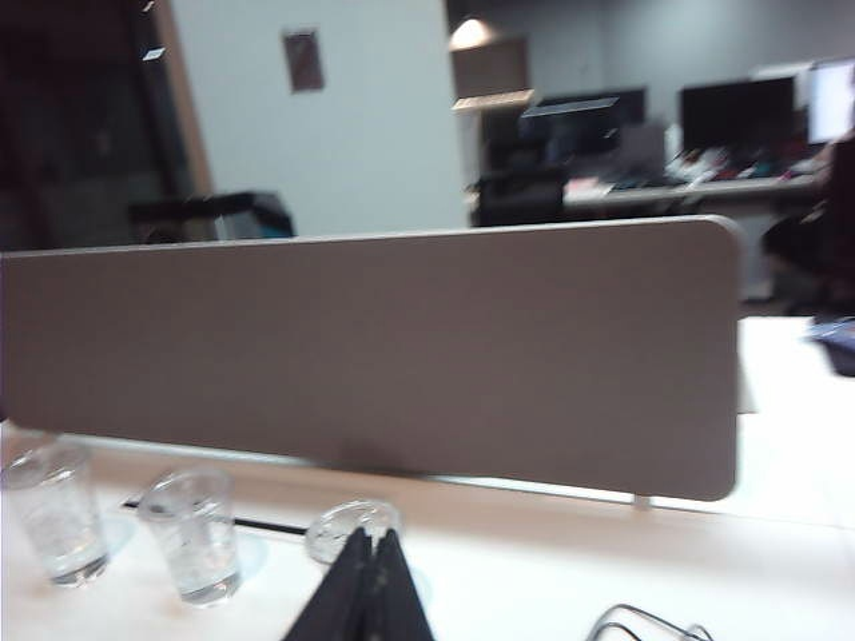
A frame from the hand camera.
[request] With the gripper opened to 20 centimeters, will the cup at (185, 508) fit between the fingers?
(A) Yes (B) No
[reply] A
[request] How far does the cup at (185, 508) extend at its longest?
(A) 14 centimeters (B) 7 centimeters (C) 5 centimeters (D) 10 centimeters
[reply] A
[request] Say the depth of the cup at (185, 508).
(A) 65 centimeters (B) 121 centimeters
[reply] A
